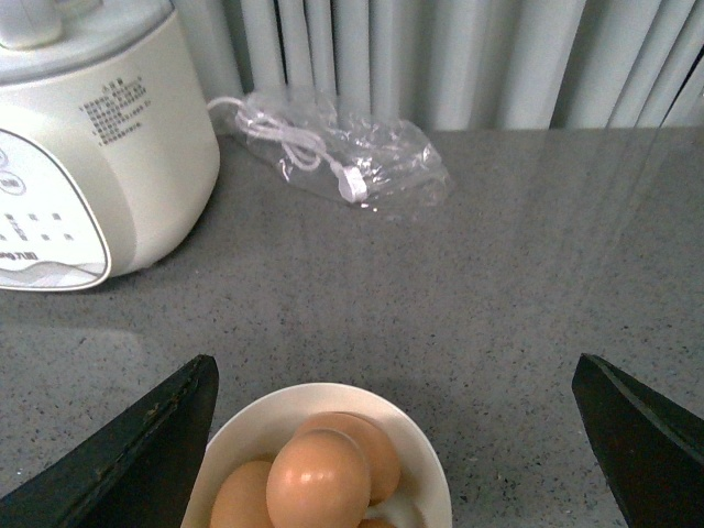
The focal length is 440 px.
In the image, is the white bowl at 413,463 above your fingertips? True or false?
False
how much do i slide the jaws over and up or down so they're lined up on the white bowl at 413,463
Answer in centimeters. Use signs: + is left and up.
(-2, -12)
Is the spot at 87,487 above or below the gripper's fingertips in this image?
Below
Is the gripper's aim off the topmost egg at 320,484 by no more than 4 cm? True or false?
False
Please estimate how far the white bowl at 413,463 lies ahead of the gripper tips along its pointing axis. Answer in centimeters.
6
